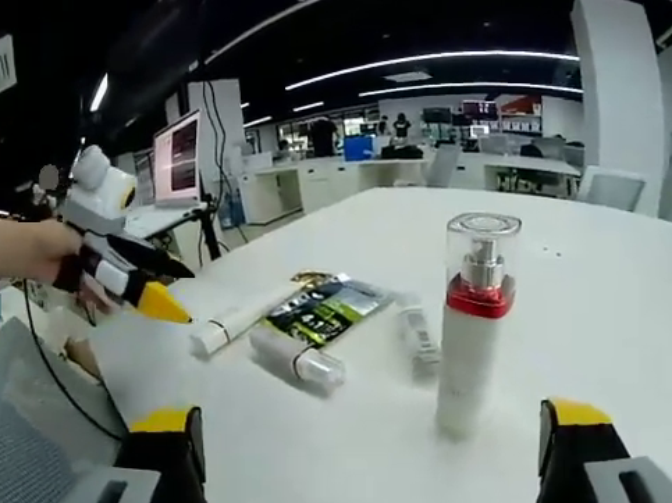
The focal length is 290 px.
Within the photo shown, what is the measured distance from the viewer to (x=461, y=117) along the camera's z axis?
4736mm

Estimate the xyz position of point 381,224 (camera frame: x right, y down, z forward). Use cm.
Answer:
(11.6, -7.0, 74.5)

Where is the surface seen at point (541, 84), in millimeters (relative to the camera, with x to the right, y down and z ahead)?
(3967, -3574, 4138)

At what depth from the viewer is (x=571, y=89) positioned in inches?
152.50

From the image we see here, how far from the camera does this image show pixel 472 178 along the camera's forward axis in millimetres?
2167

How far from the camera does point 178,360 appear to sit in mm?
336

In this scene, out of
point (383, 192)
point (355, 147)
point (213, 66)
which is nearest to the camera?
point (383, 192)

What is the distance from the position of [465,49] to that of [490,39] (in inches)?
20.08

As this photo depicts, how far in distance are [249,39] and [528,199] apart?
4.153 meters

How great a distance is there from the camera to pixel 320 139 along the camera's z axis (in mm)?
4777

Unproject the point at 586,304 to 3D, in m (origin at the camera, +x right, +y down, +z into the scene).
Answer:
(0.344, 0.066, 0.292)

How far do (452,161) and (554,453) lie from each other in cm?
224.9

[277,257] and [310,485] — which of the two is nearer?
[310,485]

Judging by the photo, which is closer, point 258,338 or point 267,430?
point 267,430

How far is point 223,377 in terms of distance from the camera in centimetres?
29.8

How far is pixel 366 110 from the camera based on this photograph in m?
5.555

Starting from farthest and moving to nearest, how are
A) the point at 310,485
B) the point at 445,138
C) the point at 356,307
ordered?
the point at 445,138
the point at 356,307
the point at 310,485

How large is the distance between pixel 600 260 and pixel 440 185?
1750 mm

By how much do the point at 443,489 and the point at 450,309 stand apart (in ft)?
0.441

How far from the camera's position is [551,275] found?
0.381m

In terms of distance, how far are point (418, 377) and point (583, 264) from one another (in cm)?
40.4

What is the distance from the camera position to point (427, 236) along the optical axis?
61.4 centimetres

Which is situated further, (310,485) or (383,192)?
(383,192)
